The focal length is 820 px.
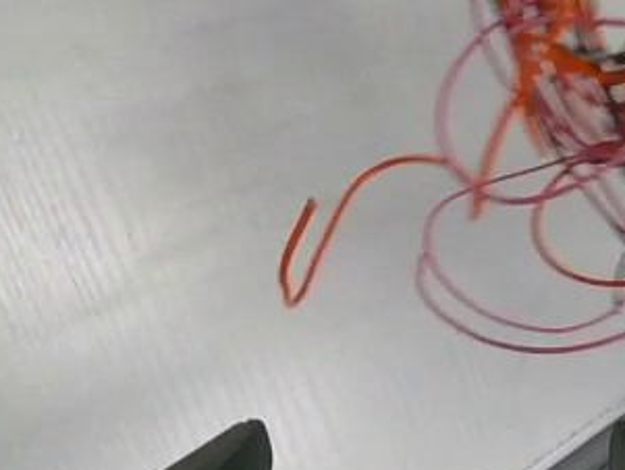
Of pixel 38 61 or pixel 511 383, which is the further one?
pixel 511 383

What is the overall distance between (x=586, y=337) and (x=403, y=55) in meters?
0.154

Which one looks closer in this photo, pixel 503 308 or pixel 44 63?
pixel 44 63

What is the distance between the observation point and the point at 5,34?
0.259m

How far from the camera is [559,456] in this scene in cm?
35.8

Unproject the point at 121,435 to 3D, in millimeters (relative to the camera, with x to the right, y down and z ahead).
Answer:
(-63, 65, 266)

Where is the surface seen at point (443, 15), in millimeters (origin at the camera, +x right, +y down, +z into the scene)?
(51, -87, 336)

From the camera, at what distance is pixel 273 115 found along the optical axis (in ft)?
0.977

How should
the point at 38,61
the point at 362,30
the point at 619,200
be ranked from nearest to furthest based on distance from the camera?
1. the point at 38,61
2. the point at 362,30
3. the point at 619,200

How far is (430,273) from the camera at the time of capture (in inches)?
12.84

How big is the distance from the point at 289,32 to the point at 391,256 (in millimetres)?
89

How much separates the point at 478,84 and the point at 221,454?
0.827ft

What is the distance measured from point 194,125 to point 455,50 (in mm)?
117

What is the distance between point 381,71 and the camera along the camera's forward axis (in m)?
0.320

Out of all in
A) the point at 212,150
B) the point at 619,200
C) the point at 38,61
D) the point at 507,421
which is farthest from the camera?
the point at 619,200

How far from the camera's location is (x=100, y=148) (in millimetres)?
270

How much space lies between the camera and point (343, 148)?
1.018 ft

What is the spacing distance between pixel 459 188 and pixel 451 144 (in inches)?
0.70

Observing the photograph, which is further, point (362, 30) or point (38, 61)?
point (362, 30)

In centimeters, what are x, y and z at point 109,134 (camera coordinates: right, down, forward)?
(-6.4, -3.0, 27.1)

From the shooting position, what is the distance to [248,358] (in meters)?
0.288

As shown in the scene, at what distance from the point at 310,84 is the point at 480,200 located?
0.087 metres

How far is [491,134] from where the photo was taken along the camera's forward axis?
34.4 cm
